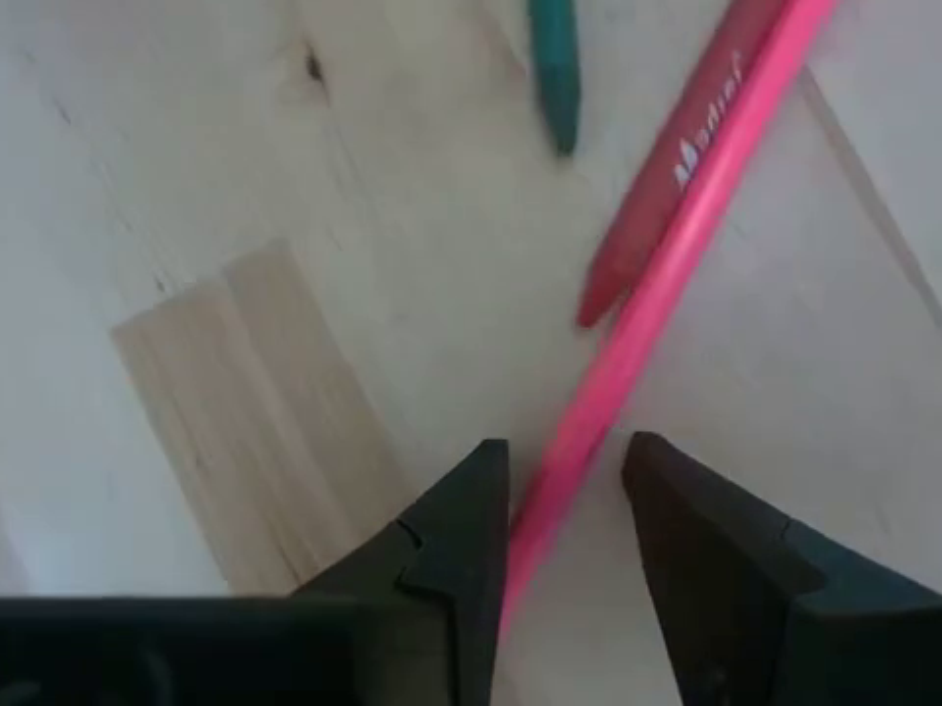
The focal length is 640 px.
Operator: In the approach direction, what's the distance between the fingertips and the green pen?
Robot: 0.009m
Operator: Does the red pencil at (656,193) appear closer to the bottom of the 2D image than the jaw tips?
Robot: No
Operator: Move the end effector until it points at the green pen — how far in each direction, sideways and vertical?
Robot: 0.003m to the left; 0.062m up
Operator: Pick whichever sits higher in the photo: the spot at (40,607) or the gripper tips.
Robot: The gripper tips
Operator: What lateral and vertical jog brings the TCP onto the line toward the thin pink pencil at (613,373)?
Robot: 0.005m to the right; 0.020m up
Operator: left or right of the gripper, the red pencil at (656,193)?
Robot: Right
